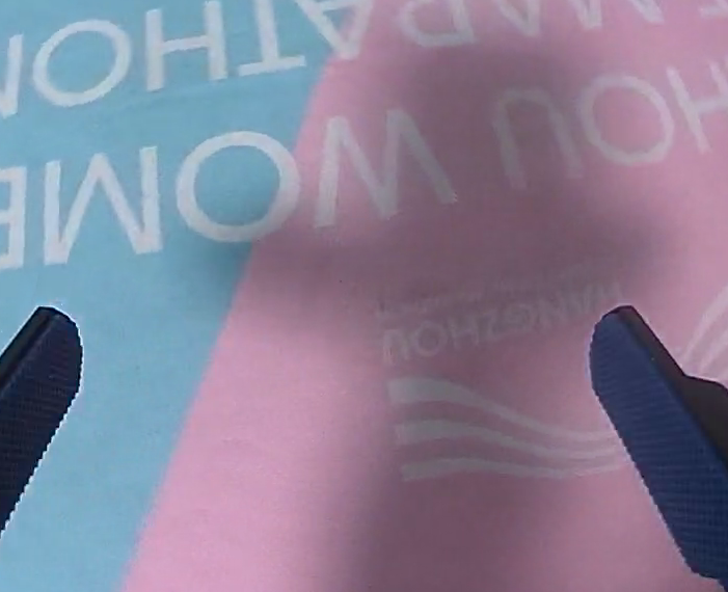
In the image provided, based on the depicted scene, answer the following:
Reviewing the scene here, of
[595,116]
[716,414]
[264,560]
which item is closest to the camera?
[716,414]

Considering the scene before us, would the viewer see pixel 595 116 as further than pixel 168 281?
Yes

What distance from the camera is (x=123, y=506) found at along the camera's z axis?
21.7 centimetres

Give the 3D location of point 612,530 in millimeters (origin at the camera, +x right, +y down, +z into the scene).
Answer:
(94, 94, 223)

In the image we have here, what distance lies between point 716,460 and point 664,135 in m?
0.23

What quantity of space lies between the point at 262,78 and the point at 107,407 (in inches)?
5.93

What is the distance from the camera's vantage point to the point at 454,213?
0.819 feet

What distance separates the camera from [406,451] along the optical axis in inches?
8.98

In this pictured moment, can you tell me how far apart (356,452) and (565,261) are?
0.11 m

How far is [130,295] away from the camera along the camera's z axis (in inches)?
9.26

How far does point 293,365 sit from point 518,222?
0.10 metres

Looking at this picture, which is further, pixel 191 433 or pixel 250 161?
pixel 250 161

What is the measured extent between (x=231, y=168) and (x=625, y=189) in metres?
0.17

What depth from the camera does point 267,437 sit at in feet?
0.74

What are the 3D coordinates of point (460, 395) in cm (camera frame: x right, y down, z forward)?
(3.5, 3.7, 23.4)

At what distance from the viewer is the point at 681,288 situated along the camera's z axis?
24.7 centimetres

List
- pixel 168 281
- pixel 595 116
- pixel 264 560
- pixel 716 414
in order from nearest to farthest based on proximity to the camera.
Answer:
pixel 716 414, pixel 264 560, pixel 168 281, pixel 595 116

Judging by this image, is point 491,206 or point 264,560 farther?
point 491,206

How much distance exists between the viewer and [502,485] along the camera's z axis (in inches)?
8.91

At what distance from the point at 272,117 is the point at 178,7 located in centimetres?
7.7

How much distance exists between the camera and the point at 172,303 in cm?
23.5

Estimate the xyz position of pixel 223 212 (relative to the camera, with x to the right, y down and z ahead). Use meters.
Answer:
(-0.055, -0.032, 0.245)

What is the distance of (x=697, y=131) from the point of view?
26.6 cm
